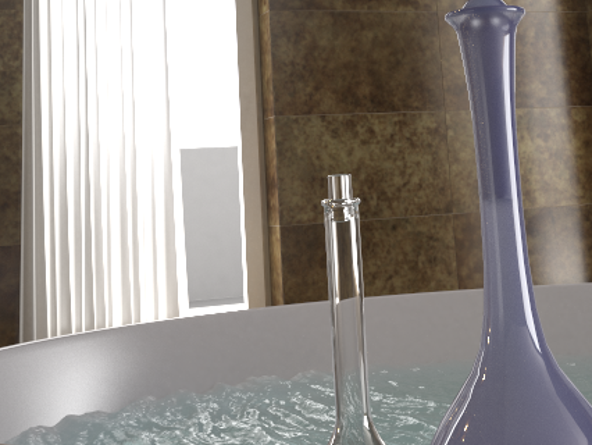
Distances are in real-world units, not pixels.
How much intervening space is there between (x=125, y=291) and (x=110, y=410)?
1.58 meters

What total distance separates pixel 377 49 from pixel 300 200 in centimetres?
59

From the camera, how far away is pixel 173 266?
152 inches

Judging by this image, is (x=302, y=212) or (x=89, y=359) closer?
(x=89, y=359)

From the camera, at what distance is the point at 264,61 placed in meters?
4.10

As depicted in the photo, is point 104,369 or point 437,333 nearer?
point 104,369

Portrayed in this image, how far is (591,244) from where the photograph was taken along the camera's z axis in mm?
4437

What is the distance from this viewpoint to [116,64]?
3815mm

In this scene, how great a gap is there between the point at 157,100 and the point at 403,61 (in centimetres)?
89

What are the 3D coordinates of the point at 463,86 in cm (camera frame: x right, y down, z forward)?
(60, -48, 427)

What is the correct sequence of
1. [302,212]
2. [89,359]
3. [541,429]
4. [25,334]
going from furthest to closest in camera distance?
[302,212] → [25,334] → [89,359] → [541,429]

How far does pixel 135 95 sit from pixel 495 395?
3.22m

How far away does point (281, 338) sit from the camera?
257 cm

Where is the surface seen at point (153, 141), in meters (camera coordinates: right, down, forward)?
(-0.45, -0.26, 3.86)

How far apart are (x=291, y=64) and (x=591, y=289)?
5.61ft

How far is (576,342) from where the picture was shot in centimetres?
257

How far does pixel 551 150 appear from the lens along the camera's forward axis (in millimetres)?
4391

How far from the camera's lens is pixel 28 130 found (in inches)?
146

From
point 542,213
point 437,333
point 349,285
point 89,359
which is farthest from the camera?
point 542,213

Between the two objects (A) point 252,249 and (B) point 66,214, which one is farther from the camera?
(A) point 252,249

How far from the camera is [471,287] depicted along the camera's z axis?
4271 mm

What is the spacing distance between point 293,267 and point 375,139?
0.51 meters

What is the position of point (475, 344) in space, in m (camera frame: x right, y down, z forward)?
(0.38, 0.25, 2.62)
